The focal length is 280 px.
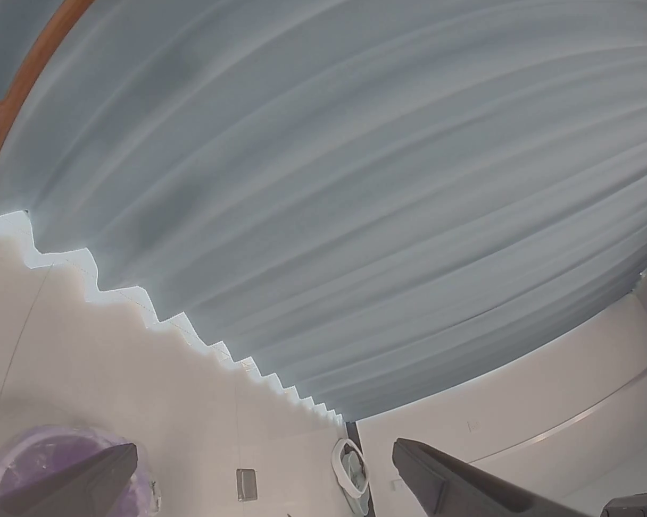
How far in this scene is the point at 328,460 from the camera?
4.581 feet

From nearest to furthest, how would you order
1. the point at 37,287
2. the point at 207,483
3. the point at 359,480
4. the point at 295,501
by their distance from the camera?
the point at 37,287, the point at 207,483, the point at 295,501, the point at 359,480

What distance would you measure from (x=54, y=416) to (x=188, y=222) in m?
0.514

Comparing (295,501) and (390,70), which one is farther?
(295,501)

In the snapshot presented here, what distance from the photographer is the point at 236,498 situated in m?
0.655

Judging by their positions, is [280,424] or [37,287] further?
[280,424]

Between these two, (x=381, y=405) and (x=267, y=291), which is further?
(x=381, y=405)

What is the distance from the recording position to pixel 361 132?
1.637ft

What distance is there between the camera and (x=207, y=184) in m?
0.517

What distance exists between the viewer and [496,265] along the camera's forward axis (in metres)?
0.935

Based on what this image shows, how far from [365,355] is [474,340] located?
2.017ft

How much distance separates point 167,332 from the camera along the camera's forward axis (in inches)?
31.41

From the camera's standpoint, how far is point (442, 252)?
0.834 m

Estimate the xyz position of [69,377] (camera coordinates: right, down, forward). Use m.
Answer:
(-0.561, 0.249, 0.405)

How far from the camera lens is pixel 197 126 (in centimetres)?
46.3

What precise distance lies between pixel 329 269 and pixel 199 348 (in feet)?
1.863

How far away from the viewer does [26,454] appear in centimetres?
14.8

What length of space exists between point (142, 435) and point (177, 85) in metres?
0.779

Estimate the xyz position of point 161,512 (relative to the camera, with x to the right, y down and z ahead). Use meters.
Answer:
(-0.373, 0.622, 0.412)

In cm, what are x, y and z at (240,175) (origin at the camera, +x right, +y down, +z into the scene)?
(-15.1, -16.3, 50.6)

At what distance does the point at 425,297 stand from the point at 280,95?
0.781 metres

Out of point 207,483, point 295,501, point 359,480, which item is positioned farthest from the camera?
point 359,480

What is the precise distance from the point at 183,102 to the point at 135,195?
0.870 ft
